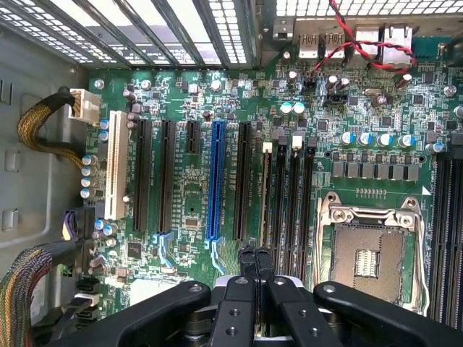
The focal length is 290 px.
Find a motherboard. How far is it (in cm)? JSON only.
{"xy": [210, 163], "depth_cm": 21.8}
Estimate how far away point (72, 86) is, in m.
0.23
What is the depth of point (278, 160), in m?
0.21
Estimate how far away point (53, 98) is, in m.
0.18
